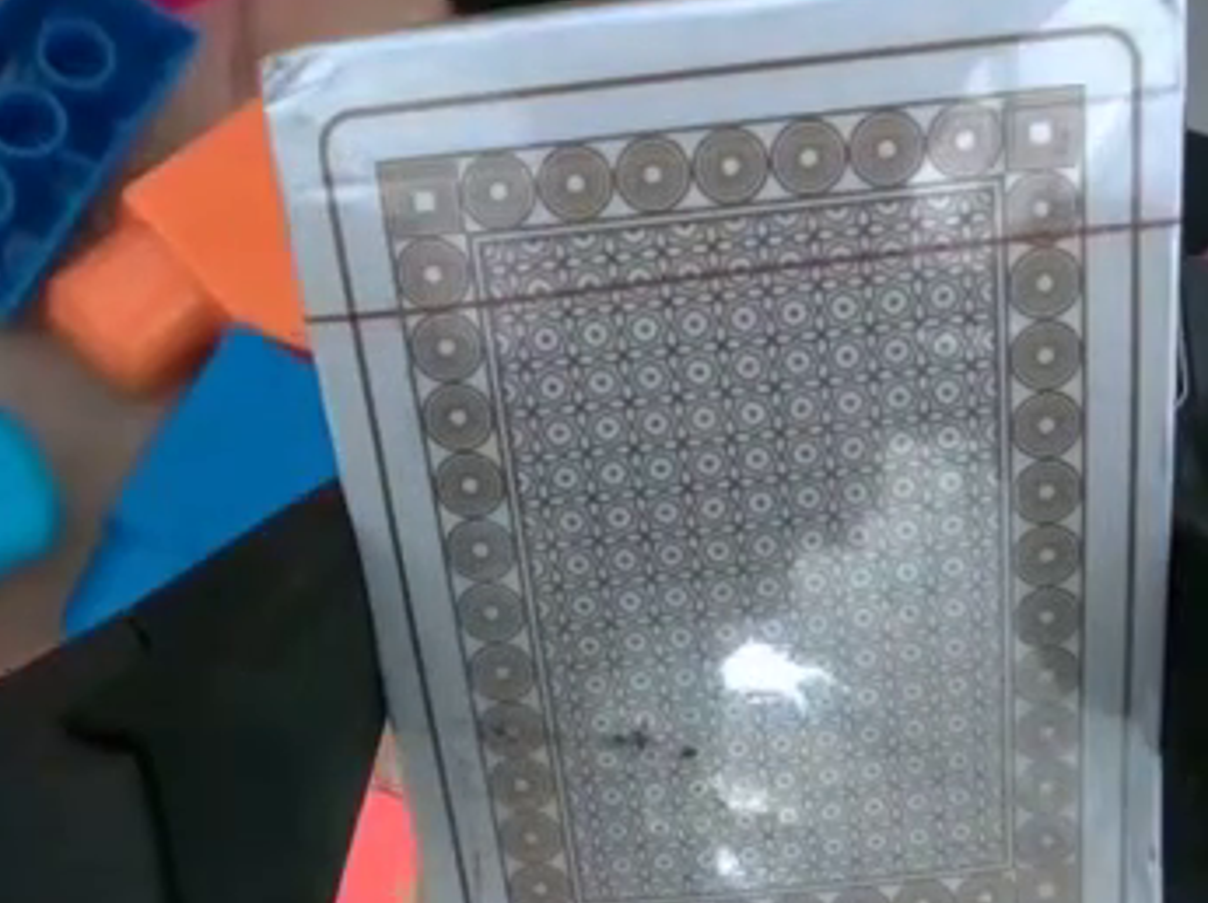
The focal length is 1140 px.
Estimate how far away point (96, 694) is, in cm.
6.4
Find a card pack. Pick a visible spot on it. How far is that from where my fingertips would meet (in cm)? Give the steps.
Where the fingertips would meet: at (741, 505), depth ≈ 11.0 cm
Card pack: at (751, 414), depth ≈ 8.2 cm
Ahead = object depth − fingertip depth = 8.2 − 11.0 = -2.8 cm
Right of the fingertips ≈ -0.2 cm
Down from the fingertips ≈ -1.1 cm
Total distance = √(ahead² + right² + down²) = √((-2.8)² + (-0.2)² + (-1.1)²) = 3.0 cm
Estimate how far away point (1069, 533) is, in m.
0.084
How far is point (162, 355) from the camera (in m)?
0.192
